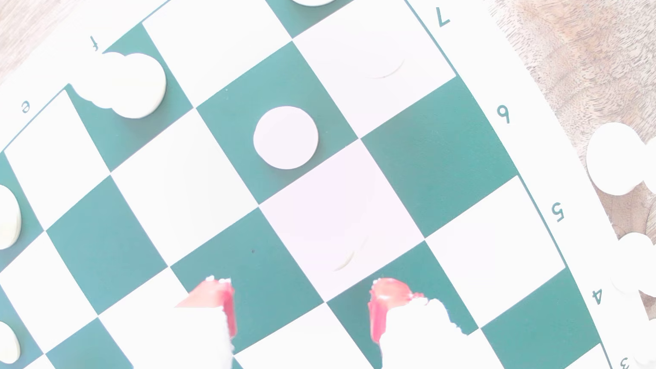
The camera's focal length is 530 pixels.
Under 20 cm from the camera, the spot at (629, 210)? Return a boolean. true
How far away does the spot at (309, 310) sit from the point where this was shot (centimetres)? roughly 16.9 cm
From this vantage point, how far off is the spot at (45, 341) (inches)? roughly 6.9 in
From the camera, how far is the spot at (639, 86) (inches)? roughly 6.2 in
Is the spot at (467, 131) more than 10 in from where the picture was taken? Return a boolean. false
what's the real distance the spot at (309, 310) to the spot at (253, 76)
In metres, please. roughly 0.078 m
